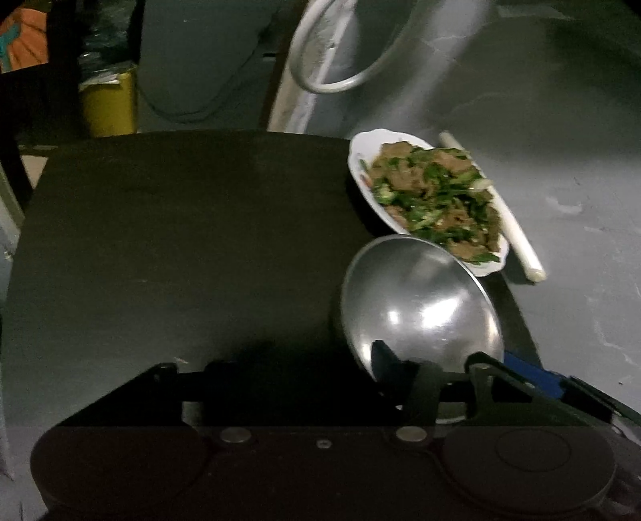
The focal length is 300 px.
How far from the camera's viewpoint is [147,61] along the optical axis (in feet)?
1.879

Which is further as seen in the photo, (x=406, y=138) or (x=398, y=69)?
(x=398, y=69)

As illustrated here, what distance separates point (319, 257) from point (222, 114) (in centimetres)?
84.5

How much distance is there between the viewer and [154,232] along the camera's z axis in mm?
195

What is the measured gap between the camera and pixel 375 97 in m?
0.489

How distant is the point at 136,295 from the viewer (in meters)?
0.168

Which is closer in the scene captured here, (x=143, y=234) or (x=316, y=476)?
(x=316, y=476)

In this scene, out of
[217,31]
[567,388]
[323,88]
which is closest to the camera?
[567,388]

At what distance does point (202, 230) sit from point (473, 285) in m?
0.202

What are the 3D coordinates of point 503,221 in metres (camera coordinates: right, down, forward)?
(0.200, -0.060, 0.291)

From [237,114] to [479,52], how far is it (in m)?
0.784

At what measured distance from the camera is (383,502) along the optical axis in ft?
0.133

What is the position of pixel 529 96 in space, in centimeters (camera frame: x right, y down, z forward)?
(23.6, -20.6, 24.0)

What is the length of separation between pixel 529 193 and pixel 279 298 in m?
0.294

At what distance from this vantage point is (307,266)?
0.227m

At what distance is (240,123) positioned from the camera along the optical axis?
882 mm

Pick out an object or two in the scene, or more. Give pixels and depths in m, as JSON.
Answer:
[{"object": "dark table", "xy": [180, 240], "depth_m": 0.200}, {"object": "white leek stalk", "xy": [508, 225], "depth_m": 0.287}, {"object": "yellow container", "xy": [109, 104], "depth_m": 0.940}, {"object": "white plate", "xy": [362, 176], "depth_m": 0.253}, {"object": "steel bowl", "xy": [420, 296], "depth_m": 0.202}]

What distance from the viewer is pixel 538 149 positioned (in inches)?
9.88
